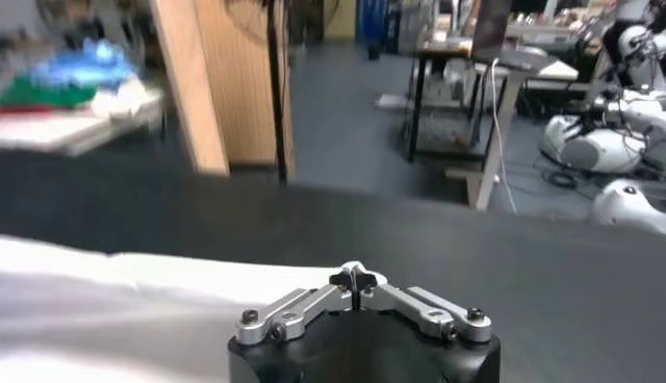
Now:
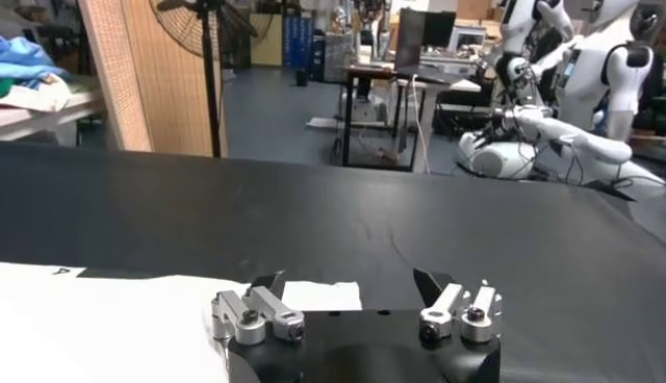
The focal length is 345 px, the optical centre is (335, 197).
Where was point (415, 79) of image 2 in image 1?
[496, 65]
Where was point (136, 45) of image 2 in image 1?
[209, 32]
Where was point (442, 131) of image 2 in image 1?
[527, 113]
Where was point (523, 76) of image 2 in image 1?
[640, 51]
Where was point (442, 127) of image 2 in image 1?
[527, 109]
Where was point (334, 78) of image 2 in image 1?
[408, 50]
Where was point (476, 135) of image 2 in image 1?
[568, 121]
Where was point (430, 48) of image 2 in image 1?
[521, 15]
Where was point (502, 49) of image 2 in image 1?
[614, 16]
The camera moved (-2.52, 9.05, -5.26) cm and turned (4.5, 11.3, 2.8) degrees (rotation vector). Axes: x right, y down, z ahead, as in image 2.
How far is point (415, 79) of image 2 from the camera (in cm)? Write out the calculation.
Match in image 1: (496, 65)
Lens distortion: small
Corrected for the turn = (496, 65) rotated by (-4.5, -11.3, -2.8) degrees = (411, 97)
Disparity in y = 97 − 79 = 18 px
Pixels from centre = 97 − 197 = -100 px
Depth = (focal length × move down − pixels from centre × move ahead) / disparity = (345 × 9.05 − (-100) × (-5.26)) / 18 = (3122.25 − 526) / 18 = 2596.25 / 18 = 144.2 cm
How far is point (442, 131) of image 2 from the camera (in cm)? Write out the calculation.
Match in image 1: (527, 113)
Lens distortion: small
Corrected for the turn = (527, 113) rotated by (-4.5, -11.3, -2.8) degrees = (440, 140)
Disparity in y = 140 − 131 = 9 px, too small to triangulate
Estimated depth ≈ 369.5 cm
